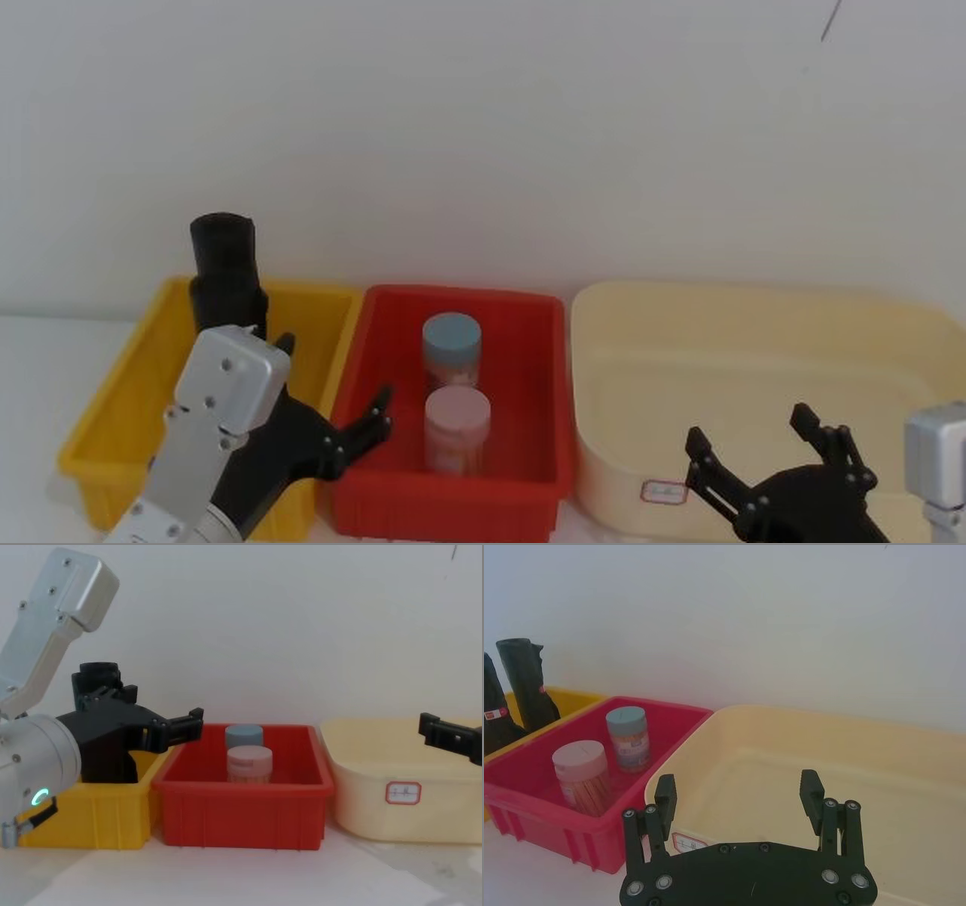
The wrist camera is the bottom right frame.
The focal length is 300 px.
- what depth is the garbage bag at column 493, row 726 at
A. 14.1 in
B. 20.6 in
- A
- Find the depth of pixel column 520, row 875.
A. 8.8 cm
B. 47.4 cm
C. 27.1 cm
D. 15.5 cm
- C
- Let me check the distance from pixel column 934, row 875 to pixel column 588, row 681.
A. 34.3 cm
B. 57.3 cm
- B
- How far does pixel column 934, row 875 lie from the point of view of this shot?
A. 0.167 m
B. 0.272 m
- B
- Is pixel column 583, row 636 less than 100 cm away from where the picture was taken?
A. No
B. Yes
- B
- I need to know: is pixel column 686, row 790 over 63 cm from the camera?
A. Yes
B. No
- B
